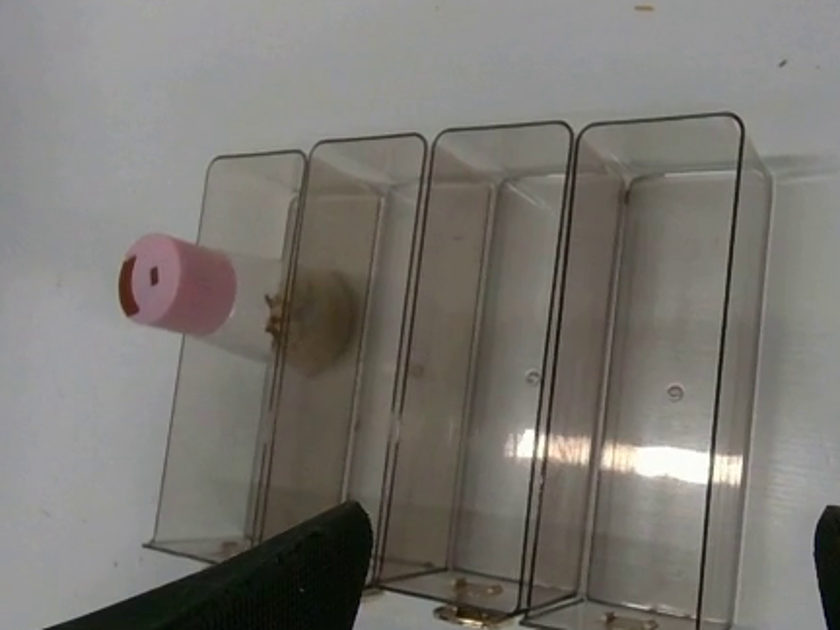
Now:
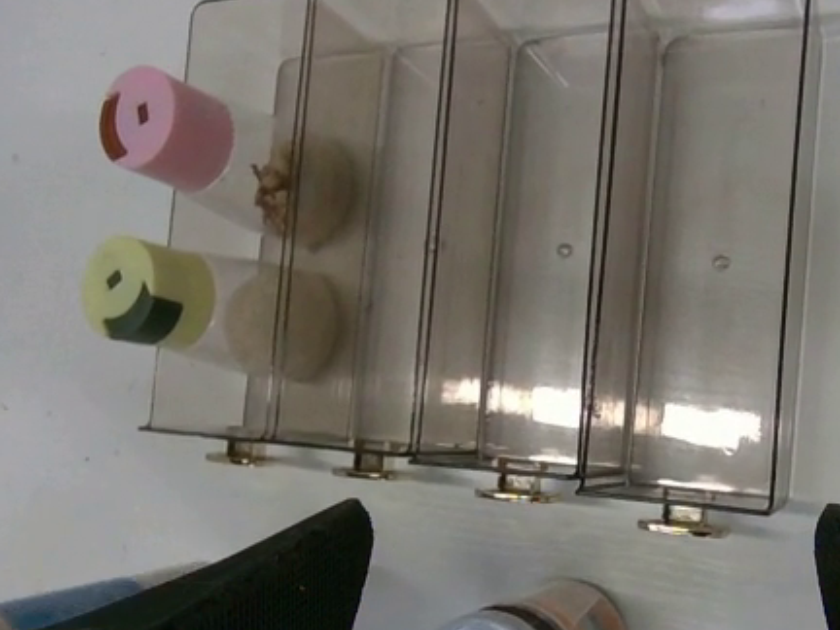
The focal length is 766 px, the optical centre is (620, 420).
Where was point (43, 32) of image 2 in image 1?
[92, 174]
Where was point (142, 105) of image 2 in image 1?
[154, 269]
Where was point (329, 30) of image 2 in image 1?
[326, 179]
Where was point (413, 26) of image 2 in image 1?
[406, 166]
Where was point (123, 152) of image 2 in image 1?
[136, 310]
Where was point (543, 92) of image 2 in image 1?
[516, 229]
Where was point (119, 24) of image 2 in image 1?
[154, 166]
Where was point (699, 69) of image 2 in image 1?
[655, 208]
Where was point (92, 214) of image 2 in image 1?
[125, 336]
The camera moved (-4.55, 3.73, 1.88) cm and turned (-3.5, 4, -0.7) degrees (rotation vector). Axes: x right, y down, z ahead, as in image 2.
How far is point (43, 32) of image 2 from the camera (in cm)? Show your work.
Match in image 1: (92, 174)
Lens distortion: too large to triangulate
Depth by eye ≈ 50.8 cm
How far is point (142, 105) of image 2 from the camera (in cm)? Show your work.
Match in image 1: (154, 269)
Lens distortion: small
Without the rotation = (154, 269) rotated by (3.5, -4, 0.7) degrees = (72, 205)
Parallax in y = 205 − 105 = 100 px
Pixels from centre = 205 − 420 = -215 px
Depth = (focal length × move down − pixels from centre × move ahead) / parallax = (766 × 3.73 − (-215) × 1.88) / 100 = (2857.18 − (-404.2)) / 100 = 3261.38 / 100 = 32.6 cm
